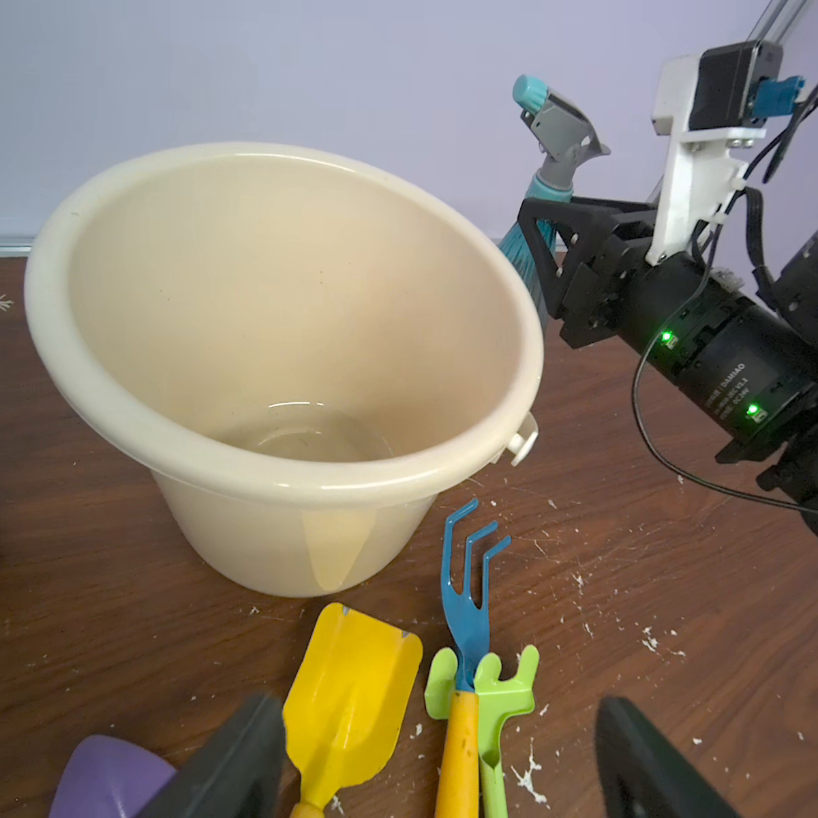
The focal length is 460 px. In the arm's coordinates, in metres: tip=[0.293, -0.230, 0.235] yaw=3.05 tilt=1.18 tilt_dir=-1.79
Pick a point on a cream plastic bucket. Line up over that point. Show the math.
Cream plastic bucket: pixel (285, 328)
Going straight down, the gripper lands at: (323, 788)
Gap right in the picture ≈ -0.070 m
Gap up in the picture ≈ 0.240 m
Picture right, in the arm's axes = (cos(yaw), sin(yaw)) = (cos(3.05), sin(3.05)) = (-0.996, 0.091)
Picture up, in the arm's axes = (-sin(yaw), cos(yaw)) = (-0.091, -0.996)
Move = gap right * picture right + gap up * picture up = -0.070 * (-0.996, 0.091) + 0.240 * (-0.091, -0.996) = (0.048, -0.245) m
Target = tip + move = (0.293, -0.230) + (0.048, -0.245) = (0.341, -0.475) m
Length of the move = sqrt(0.048^2 + (-0.245)^2) = 0.250 m
Lined up already (within 0.02 m)? 0.250 >= 0.02, so no
